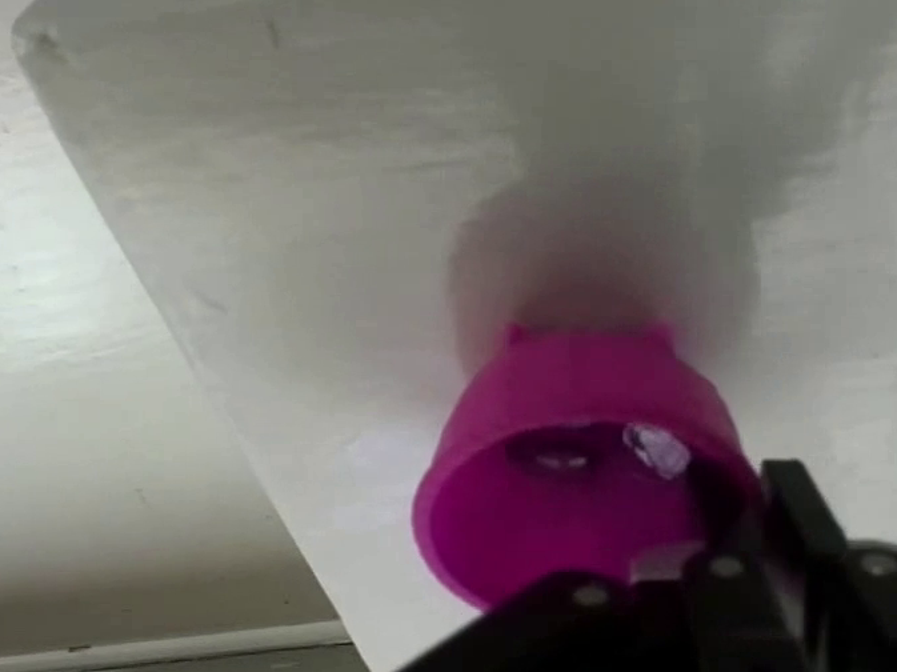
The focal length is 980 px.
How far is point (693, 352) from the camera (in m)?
0.184
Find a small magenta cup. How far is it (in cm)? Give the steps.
Location: (584, 376)
Endpoints: (418, 488), (729, 418)
Apparent span = sqrt((729 - 418)^2 + (488 - 418)^2) = 319 px
Real span ≈ 5.2 cm
Distance from the camera = focal length * real span / apparent span = 980 * 5.2 / 319 = 16.0 cm
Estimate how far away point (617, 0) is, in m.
0.137
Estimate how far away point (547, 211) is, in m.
0.161
